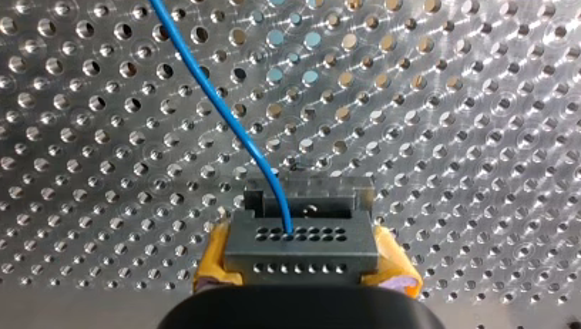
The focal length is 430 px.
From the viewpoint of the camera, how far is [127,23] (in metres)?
0.230

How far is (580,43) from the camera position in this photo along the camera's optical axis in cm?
23.2

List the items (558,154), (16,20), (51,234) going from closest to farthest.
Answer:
1. (16,20)
2. (558,154)
3. (51,234)

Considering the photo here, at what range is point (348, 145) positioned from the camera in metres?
0.258

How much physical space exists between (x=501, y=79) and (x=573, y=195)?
9.6 cm

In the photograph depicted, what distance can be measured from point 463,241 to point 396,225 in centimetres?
4.8

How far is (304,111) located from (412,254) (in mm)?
126

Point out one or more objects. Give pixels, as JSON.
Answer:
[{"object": "blue cable", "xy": [218, 103]}, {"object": "grey connector", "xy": [298, 237]}]

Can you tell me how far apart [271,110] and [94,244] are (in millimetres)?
152

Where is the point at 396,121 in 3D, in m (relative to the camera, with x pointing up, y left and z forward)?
(0.025, -0.062, 0.251)

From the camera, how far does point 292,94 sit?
0.815 feet

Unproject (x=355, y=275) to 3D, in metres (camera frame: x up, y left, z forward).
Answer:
(-0.031, -0.018, 0.118)

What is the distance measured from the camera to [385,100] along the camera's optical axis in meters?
0.246

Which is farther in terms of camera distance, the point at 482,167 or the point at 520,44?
the point at 482,167

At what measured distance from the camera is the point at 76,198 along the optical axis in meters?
0.274

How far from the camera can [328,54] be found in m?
0.236

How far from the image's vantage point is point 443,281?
30.4 centimetres

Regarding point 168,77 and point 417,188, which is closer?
point 168,77
